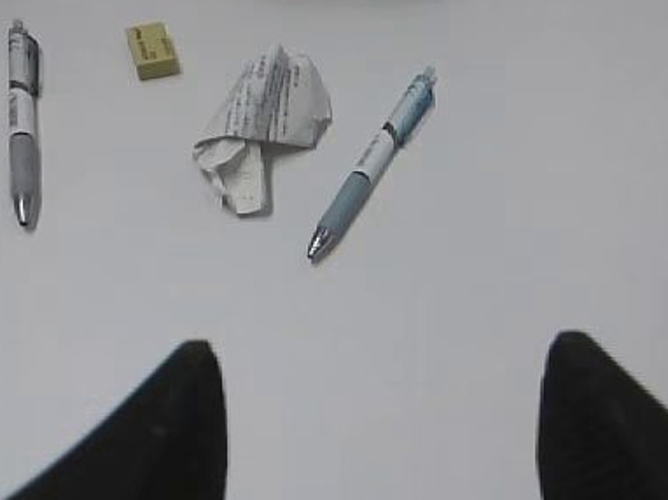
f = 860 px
1. Which has the larger depth value, the spot at (487, 303) or the spot at (441, 20)?
the spot at (441, 20)
2. What's the camera's distance to the spot at (161, 196)?
16.9 inches
3. Not the pixel distance, the real one: how far is the spot at (84, 222) from the spot at (654, 409)?
14.1 inches
4. What's the camera's distance to the spot at (84, 222)?
16.4 inches
5. Let me know how far beyond the spot at (654, 409) the spot at (464, 292) sits along the viewing direction.
12.0 inches
6. Where along the depth axis is the spot at (499, 317), counting from the camera?
15.4 inches
